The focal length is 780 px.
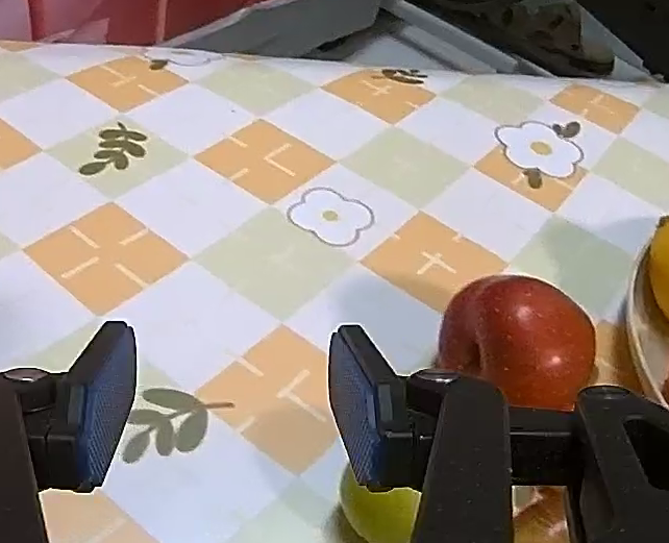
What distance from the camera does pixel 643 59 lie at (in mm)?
1330

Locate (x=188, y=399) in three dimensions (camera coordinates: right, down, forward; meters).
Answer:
(-0.058, 0.052, 0.307)

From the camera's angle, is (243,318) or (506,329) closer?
(506,329)

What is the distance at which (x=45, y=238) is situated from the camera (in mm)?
352

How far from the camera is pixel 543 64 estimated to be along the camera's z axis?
4.787 feet

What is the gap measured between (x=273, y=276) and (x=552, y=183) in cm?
18.6

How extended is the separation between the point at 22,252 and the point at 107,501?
0.440ft

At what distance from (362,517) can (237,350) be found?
0.336 feet

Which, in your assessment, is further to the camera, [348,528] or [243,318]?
[243,318]

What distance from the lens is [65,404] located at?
0.107 meters

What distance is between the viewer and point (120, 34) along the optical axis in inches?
36.49

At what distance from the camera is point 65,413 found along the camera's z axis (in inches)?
4.19

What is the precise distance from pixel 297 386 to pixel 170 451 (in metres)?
0.061

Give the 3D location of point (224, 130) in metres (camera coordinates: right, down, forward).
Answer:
(-0.062, -0.079, 0.434)

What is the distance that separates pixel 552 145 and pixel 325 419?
25.6 centimetres

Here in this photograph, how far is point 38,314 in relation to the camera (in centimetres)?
32.1

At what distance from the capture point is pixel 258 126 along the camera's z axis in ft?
1.445

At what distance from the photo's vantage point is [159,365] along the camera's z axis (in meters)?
0.317

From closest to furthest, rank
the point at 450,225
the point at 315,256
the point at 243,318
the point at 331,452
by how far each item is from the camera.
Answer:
1. the point at 331,452
2. the point at 243,318
3. the point at 315,256
4. the point at 450,225

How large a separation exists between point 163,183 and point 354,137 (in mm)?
119

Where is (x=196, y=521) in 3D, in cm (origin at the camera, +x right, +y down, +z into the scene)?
(-4.8, 9.2, 27.1)

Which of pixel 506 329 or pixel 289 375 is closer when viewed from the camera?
pixel 506 329

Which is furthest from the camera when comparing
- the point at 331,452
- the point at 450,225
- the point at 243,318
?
the point at 450,225
